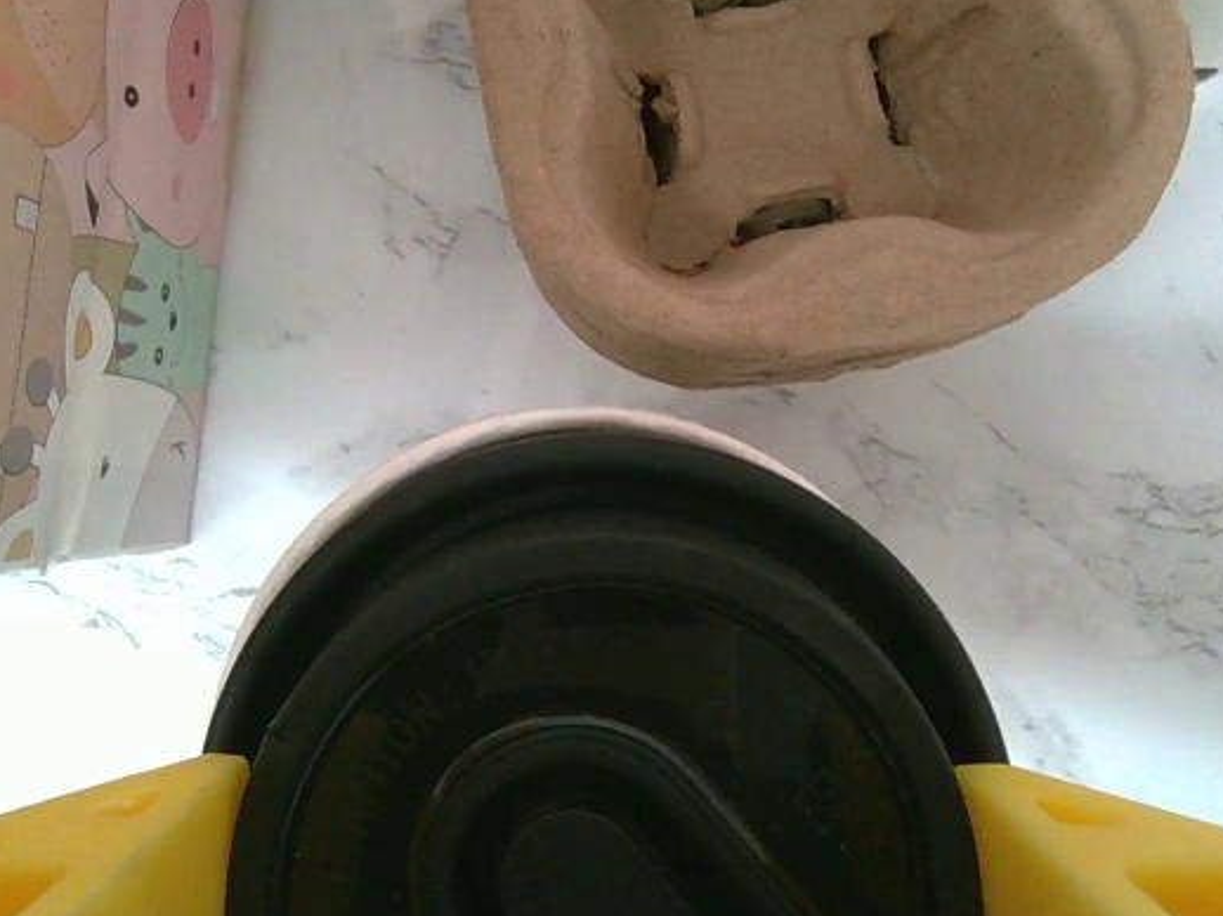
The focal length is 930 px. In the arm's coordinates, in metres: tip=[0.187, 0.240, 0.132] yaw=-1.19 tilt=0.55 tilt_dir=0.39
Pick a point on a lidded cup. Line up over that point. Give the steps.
Lidded cup: at (607, 751)
Where the gripper would land: (599, 805)
Error right in the picture ≈ 0.001 m
Error up in the picture ≈ 0.008 m
Picture right, in the arm's axes = (cos(yaw), sin(yaw)) = (cos(-1.19), sin(-1.19)) = (0.372, -0.928)
Picture up, in the arm's axes = (-sin(yaw), cos(yaw)) = (0.928, 0.372)
Move = error right × picture right + error up × picture up = 0.001 × (0.372, -0.928) + 0.008 × (0.928, 0.372) = (0.008, 0.002) m
Goal = tip + move = (0.187, 0.240) + (0.008, 0.002) = (0.195, 0.242) m
Length of the move = √(0.008² + 0.002²) = 0.008 m
Already lined up (within 0.02 m)? 0.008 < 0.02, so yes
